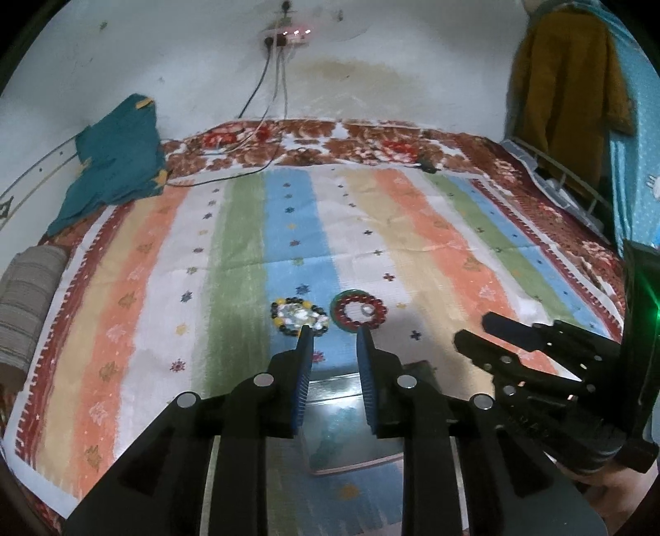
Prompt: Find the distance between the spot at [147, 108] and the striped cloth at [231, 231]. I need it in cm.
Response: 79.3 centimetres

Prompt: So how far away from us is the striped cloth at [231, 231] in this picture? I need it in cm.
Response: 47.4 centimetres

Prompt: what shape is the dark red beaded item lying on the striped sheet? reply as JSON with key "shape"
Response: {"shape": "ring"}

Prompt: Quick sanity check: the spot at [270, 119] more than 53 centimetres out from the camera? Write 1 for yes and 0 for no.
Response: 1

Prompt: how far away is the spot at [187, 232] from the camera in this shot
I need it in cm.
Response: 46.1 centimetres

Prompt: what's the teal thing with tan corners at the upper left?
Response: a pillow or cushion

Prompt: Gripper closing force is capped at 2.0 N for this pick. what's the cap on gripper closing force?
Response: 2.0 N

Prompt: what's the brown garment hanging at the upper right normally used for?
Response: wearing to keep warm

